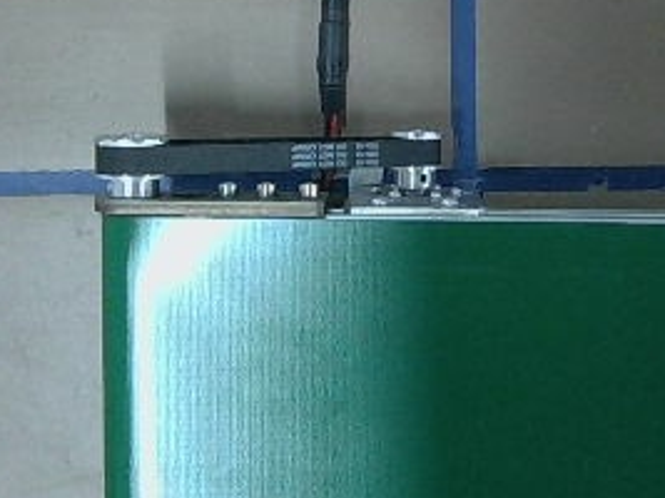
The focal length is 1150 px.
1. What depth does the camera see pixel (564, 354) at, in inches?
about 15.8 in
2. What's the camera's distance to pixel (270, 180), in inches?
about 16.3 in
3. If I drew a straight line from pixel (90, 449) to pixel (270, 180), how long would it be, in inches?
about 6.1 in
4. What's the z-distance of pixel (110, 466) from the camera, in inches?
about 16.6 in
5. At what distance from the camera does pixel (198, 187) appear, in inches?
about 16.2 in
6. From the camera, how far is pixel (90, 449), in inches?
about 19.5 in
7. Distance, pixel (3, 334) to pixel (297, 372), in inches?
about 5.8 in
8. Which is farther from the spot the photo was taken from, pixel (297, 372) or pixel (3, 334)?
pixel (3, 334)
